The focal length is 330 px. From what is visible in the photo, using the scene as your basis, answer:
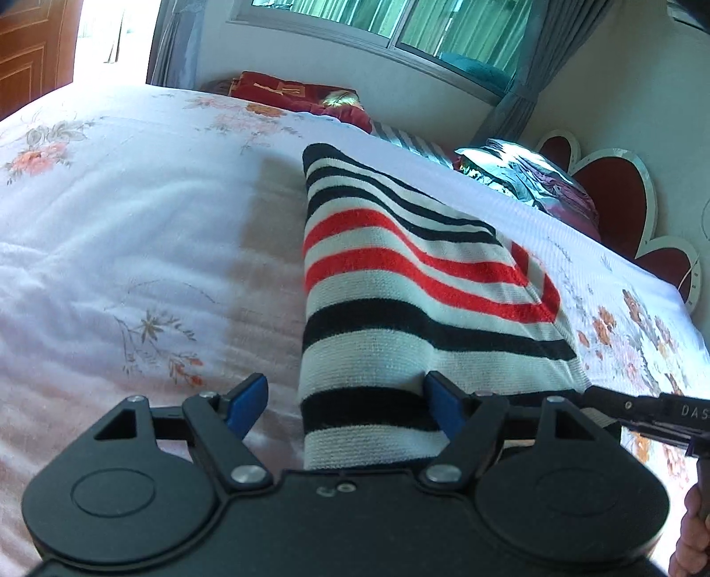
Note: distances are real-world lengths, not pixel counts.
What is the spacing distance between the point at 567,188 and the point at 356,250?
4.319 ft

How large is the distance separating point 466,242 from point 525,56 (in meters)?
1.981

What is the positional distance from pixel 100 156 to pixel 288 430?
11.06 inches

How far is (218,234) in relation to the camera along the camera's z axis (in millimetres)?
212

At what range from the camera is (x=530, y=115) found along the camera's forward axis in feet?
5.144

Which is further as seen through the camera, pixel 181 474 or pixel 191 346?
pixel 191 346

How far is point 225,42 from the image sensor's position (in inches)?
47.38

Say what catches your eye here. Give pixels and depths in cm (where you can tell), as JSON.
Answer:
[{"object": "floral bedspread", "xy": [133, 213], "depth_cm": 19.1}, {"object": "heart-patterned headboard", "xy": [621, 195]}, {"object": "red pillow", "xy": [302, 98], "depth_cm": 126.2}, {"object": "small knit garment", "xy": [400, 284], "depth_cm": 16.2}]

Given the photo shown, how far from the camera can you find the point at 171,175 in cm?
23.4

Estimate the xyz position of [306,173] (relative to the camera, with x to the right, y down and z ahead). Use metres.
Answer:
(-0.033, -0.105, 0.257)

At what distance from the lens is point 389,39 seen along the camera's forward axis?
53.83 inches

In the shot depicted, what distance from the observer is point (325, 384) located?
129 millimetres

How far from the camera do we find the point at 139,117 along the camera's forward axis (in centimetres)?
27.6

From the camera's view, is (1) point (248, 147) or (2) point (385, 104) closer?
(1) point (248, 147)

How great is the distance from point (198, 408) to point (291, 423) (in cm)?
7.0

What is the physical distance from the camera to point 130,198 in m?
0.199

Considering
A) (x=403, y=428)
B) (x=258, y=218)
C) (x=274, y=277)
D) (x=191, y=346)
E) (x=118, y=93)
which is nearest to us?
(x=403, y=428)

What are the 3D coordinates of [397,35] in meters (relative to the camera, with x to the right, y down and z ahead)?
(0.283, -1.453, 1.349)
